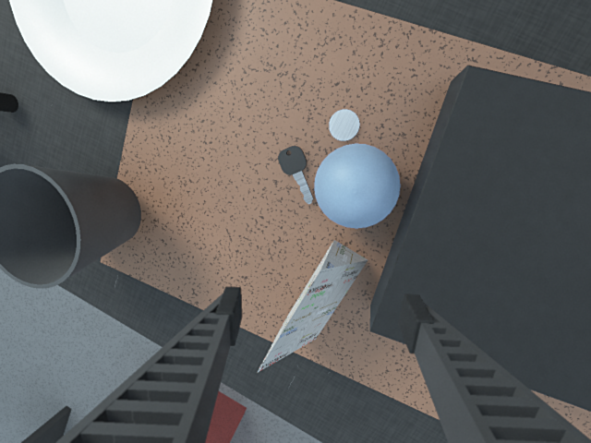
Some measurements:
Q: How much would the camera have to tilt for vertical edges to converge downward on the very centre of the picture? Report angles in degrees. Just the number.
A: 17
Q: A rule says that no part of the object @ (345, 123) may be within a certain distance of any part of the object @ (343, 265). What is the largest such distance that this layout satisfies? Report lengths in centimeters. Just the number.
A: 7.7
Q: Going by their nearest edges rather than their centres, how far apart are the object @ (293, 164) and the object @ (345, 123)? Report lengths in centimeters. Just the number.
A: 2.5
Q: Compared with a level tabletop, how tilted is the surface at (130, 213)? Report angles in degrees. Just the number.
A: 80
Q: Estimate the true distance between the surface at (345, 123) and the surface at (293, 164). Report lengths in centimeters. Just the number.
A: 5.0
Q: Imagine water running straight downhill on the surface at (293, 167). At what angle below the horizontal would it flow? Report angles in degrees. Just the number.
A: 0
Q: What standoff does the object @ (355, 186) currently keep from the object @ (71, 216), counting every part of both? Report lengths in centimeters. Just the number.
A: 15.8
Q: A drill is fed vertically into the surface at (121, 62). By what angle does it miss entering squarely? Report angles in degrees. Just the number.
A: 24
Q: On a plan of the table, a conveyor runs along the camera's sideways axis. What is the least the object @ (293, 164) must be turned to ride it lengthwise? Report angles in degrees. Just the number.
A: 67
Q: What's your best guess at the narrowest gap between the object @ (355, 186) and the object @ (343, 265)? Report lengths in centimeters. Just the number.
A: 2.0
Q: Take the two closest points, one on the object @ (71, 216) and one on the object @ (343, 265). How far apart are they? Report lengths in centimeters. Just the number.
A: 14.4
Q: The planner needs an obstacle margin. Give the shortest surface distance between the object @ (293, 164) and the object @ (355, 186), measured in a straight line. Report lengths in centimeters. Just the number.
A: 1.6
